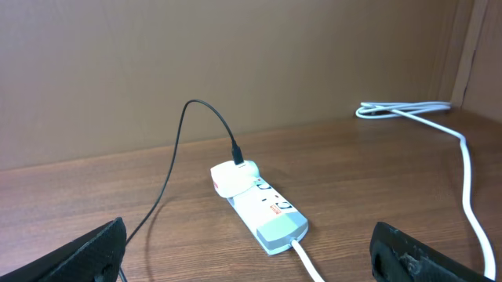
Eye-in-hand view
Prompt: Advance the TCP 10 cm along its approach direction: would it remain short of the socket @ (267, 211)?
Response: Yes

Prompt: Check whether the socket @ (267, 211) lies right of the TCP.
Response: Yes

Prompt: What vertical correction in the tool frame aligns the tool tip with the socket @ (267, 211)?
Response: Down by 15.5 cm

